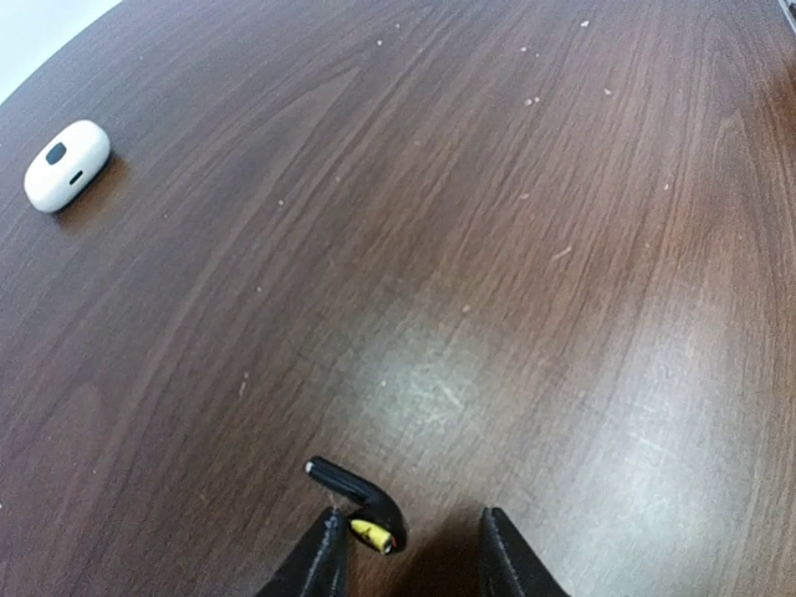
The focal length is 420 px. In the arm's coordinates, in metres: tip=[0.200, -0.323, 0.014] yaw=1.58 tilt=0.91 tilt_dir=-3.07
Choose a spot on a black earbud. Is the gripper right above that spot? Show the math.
Black earbud: pixel (377, 522)
Where the gripper would land: (414, 527)
Gap right in the image ≈ -0.009 m
Gap up in the image ≈ 0.001 m
Image right, in the arm's axes = (cos(yaw), sin(yaw)) = (cos(1.58), sin(1.58)) = (-0.009, 1.000)
Image up, in the arm's axes = (-sin(yaw), cos(yaw)) = (-1.000, -0.009)
Move = gap right × image right + gap up × image up = -0.009 × (-0.009, 1.000) + 0.001 × (-1.000, -0.009) = (-0.001, -0.009) m
Target = tip + move = (0.200, -0.323) + (-0.001, -0.009) = (0.199, -0.332) m
Distance to move = √((-0.001)² + (-0.009)²) = 0.009 m
Lined up (within 0.02 m)? 0.009 < 0.02, so yes
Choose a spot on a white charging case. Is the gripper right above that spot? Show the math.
White charging case: pixel (65, 167)
Where the gripper would land: (414, 527)
Gap right in the image ≈ -0.167 m
Gap up in the image ≈ 0.133 m
Image right, in the arm's axes = (cos(yaw), sin(yaw)) = (cos(1.58), sin(1.58)) = (-0.009, 1.000)
Image up, in the arm's axes = (-sin(yaw), cos(yaw)) = (-1.000, -0.009)
Move = gap right × image right + gap up × image up = -0.167 × (-0.009, 1.000) + 0.133 × (-1.000, -0.009) = (-0.131, -0.168) m
Target = tip + move = (0.200, -0.323) + (-0.131, -0.168) = (0.069, -0.491) m
Distance to move = √((-0.131)² + (-0.168)²) = 0.213 m
Lined up (within 0.02 m)? 0.213 ≥ 0.02, so no
